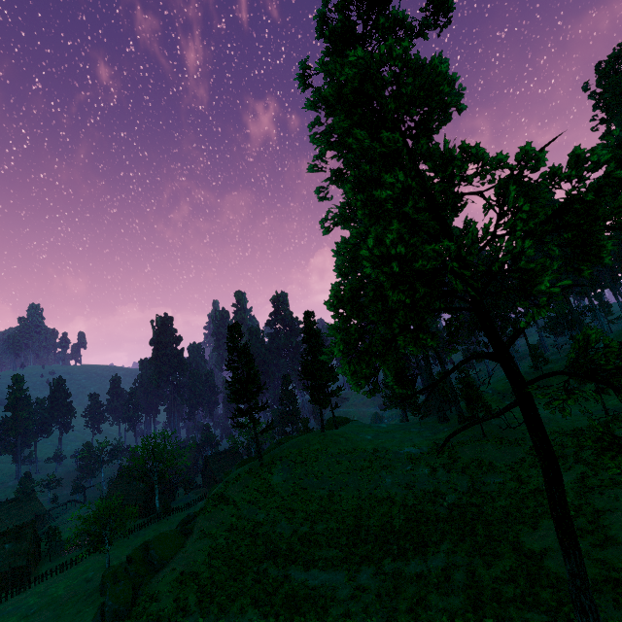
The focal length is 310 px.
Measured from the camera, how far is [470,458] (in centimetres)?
2906

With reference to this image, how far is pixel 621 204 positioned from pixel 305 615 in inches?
890

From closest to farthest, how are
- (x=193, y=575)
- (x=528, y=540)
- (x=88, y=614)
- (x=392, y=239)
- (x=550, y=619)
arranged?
(x=392, y=239) < (x=550, y=619) < (x=528, y=540) < (x=193, y=575) < (x=88, y=614)

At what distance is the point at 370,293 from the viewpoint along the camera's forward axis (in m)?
8.00

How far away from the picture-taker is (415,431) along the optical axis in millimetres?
41562

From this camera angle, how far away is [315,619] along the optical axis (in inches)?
652

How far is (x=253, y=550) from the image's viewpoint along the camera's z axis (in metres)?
23.8

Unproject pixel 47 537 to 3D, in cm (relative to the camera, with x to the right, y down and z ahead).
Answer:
(-5197, 4469, 6125)

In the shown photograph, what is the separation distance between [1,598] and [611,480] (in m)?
71.4

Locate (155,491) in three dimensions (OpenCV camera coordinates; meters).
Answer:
(-31.03, 35.87, 61.88)

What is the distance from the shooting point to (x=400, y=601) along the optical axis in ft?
50.1

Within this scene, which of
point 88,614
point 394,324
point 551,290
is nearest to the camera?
point 551,290

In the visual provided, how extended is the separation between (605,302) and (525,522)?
89382mm

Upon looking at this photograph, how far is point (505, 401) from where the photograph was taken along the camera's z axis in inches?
2138

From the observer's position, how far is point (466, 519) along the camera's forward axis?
20.5m

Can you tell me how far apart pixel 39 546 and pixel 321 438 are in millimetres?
60837

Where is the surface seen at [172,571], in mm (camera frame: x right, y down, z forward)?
(-9985, 18813, 22422)

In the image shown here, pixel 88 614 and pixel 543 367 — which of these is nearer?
pixel 88 614

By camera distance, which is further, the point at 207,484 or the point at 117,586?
the point at 207,484

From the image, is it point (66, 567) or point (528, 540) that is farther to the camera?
point (66, 567)

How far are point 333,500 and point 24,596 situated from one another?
161 feet

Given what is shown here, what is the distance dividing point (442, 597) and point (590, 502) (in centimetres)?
1037

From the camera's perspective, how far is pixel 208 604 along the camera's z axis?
62.8 ft
